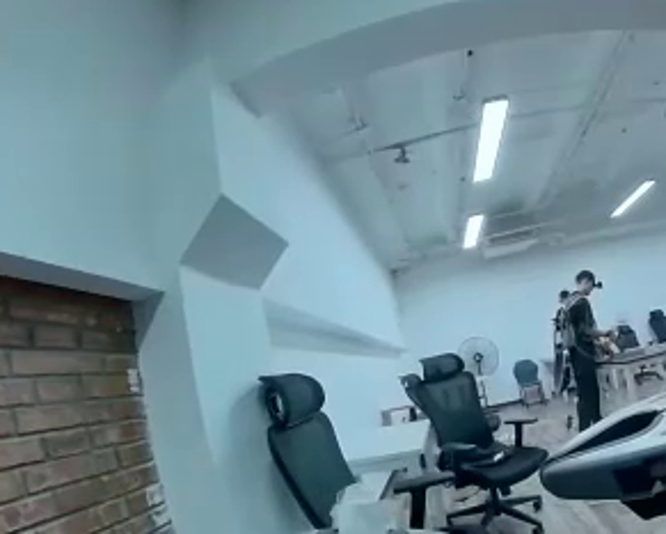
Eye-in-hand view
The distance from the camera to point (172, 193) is 97.1 centimeters.
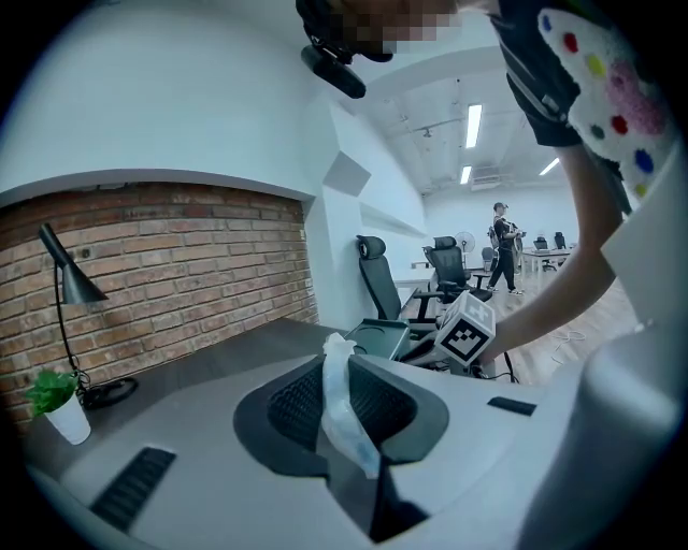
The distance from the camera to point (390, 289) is 119.1 centimeters.
